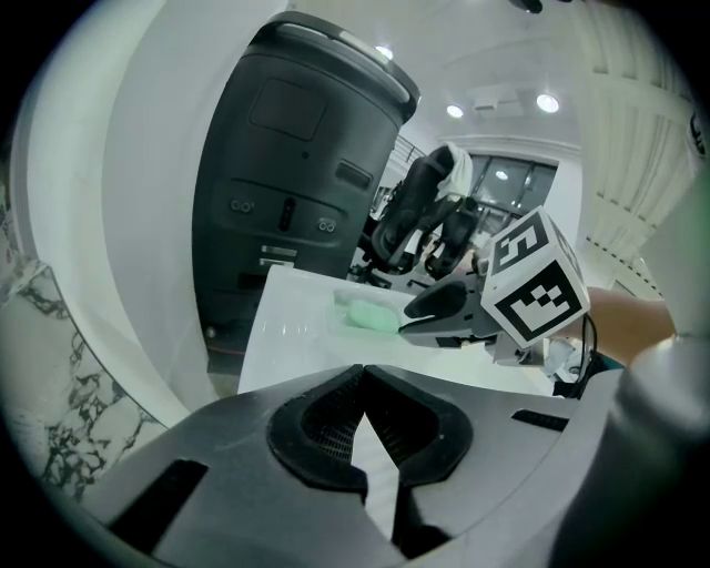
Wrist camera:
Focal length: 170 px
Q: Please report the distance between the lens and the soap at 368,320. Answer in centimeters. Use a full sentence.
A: The distance from the camera to the soap at 368,320 is 25.2 centimeters.
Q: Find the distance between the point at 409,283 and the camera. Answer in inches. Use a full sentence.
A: The distance between the lens and the point at 409,283 is 82.1 inches.
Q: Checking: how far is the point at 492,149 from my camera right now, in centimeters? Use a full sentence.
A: Measured from the camera, the point at 492,149 is 363.3 centimeters away.
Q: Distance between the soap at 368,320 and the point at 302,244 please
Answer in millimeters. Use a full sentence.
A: The real-world distance between the soap at 368,320 and the point at 302,244 is approximately 320 millimeters.
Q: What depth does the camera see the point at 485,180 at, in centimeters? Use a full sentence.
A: Relative to the camera, the point at 485,180 sits at a depth of 427.7 centimeters.
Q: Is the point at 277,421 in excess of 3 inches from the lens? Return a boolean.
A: False
